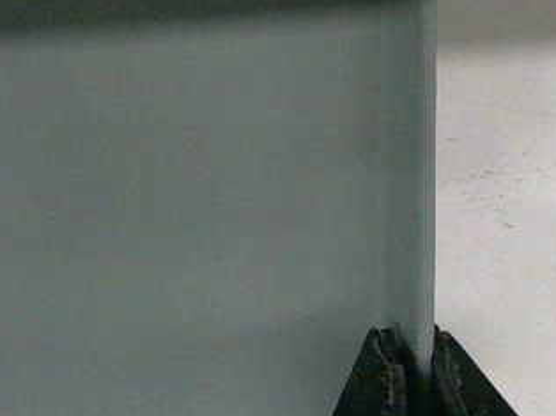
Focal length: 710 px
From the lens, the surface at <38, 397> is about 11cm away.
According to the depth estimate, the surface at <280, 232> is 11cm from the camera.
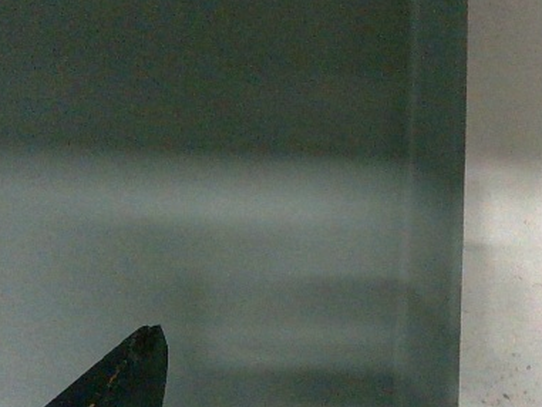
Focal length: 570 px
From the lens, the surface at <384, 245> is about 12cm away.
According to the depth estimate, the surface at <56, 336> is 12cm from the camera.
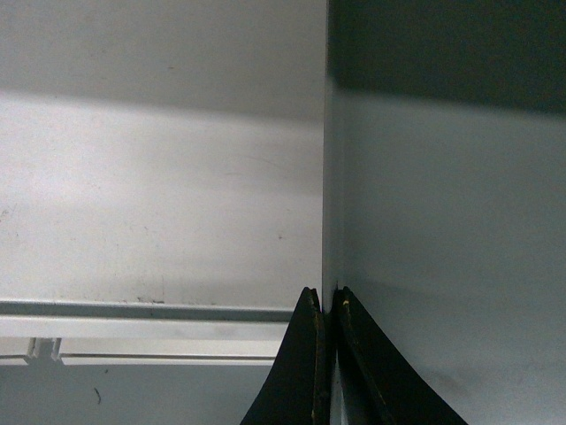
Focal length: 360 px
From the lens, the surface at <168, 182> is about 23cm away.
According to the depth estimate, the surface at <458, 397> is 10cm from the camera.
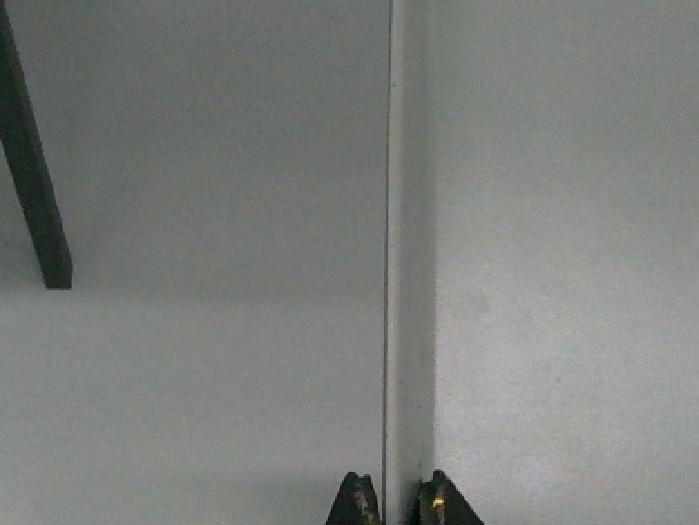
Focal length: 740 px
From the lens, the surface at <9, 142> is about 88cm away.
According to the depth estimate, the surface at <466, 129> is 13cm from the camera.
